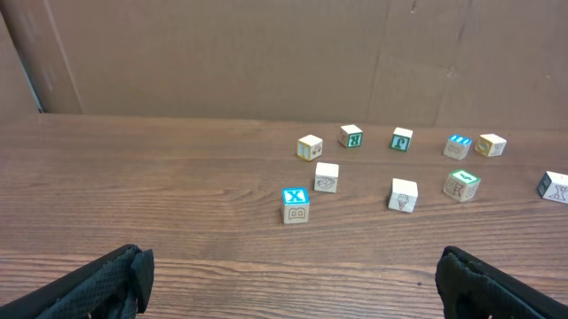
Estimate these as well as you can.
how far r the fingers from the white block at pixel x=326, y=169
309 mm.
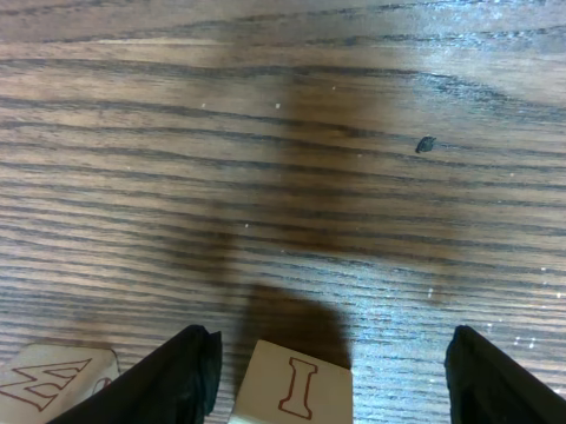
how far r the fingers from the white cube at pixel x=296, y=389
17 mm.
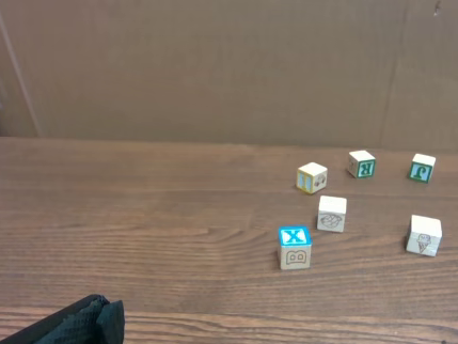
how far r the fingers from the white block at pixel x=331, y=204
309 mm.
